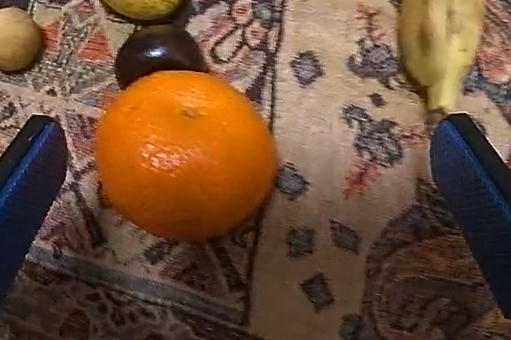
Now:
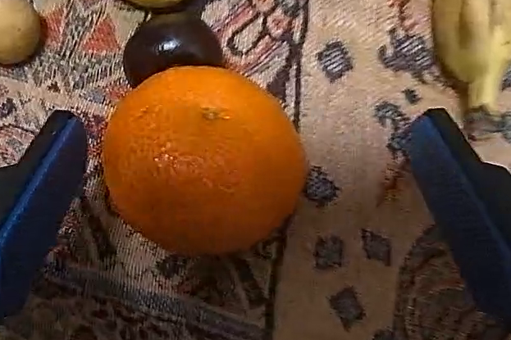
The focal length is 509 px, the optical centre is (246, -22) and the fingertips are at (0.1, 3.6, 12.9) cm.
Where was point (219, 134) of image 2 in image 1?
[198, 133]
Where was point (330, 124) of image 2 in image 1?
[302, 124]
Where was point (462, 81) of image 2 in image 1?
[423, 86]
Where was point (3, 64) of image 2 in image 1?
[5, 71]
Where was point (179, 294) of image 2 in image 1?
[164, 279]
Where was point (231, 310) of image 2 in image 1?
[212, 293]
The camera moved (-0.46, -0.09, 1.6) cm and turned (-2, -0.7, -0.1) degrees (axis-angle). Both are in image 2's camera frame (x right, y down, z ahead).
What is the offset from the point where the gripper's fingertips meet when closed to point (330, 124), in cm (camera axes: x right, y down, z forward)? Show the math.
Same point in image 1: (302, 124)
Lens distortion: too large to triangulate
Depth: about 13.8 cm
Right of the camera: about 2.4 cm
Down from the camera: about 4.1 cm
From the fingertips = (right, down, depth) - fingertips = (2.4, 4.1, 13.8) - (0.1, 3.6, 12.9) = (2.3, 0.5, 0.9) cm
Between the fingers? maybe
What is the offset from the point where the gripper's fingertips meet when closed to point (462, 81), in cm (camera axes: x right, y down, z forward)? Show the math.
Same point in image 1: (423, 86)
Lens distortion: too large to triangulate
Depth: about 13.3 cm
Right of the camera: about 6.1 cm
Down from the camera: about 2.9 cm
From the fingertips = (right, down, depth) - fingertips = (6.1, 2.9, 13.3) - (0.1, 3.6, 12.9) = (6.0, -0.7, 0.4) cm
Between the fingers? no
